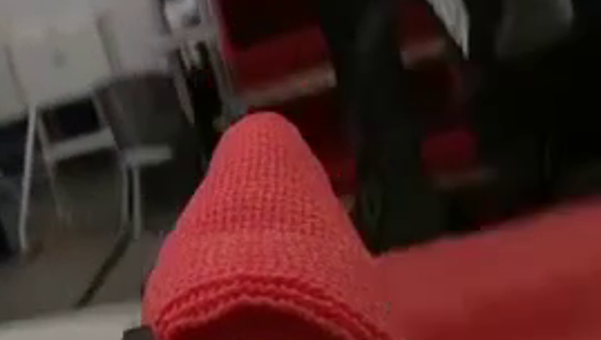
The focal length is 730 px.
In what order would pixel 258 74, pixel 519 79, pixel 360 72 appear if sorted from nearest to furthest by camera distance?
1. pixel 519 79
2. pixel 360 72
3. pixel 258 74

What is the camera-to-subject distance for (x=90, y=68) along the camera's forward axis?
475.6 cm

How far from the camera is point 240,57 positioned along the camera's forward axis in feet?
6.087

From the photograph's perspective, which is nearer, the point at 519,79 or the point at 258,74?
the point at 519,79

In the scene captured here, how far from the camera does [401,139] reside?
54.7 centimetres

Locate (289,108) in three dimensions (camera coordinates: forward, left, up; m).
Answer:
(1.886, 0.037, 0.153)

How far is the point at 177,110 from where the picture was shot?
3373mm

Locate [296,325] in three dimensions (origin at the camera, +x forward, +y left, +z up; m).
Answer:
(0.094, 0.001, -0.020)

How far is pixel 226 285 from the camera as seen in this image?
0.312 feet

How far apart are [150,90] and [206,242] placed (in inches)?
133.41

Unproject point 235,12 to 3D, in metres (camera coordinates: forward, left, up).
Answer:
(1.881, 0.171, 0.396)

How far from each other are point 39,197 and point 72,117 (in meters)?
0.627

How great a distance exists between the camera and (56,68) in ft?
15.530

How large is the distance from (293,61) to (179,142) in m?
1.483

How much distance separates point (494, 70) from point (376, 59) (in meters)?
0.170

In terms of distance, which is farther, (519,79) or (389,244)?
(389,244)

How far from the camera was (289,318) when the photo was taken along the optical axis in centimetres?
9.4

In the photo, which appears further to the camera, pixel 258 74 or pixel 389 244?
pixel 258 74

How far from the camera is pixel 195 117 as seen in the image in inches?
134.57

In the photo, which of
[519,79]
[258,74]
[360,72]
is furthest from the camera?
[258,74]

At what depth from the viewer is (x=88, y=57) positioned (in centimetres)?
474.4

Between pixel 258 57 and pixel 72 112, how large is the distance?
337.8 cm
